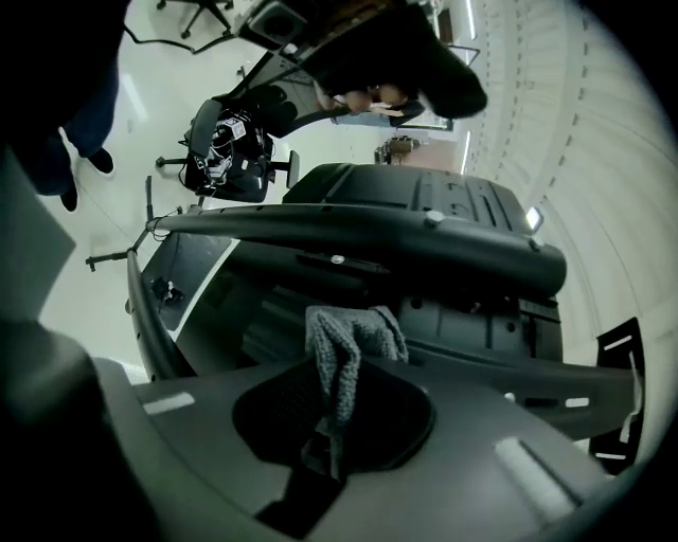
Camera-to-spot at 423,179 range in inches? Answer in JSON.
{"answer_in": 9.0}
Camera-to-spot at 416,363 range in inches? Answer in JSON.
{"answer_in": 4.0}
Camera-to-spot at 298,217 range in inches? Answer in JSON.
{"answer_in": 5.7}
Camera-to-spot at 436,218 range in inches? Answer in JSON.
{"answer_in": 4.1}
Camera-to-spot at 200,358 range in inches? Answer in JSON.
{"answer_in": 7.3}
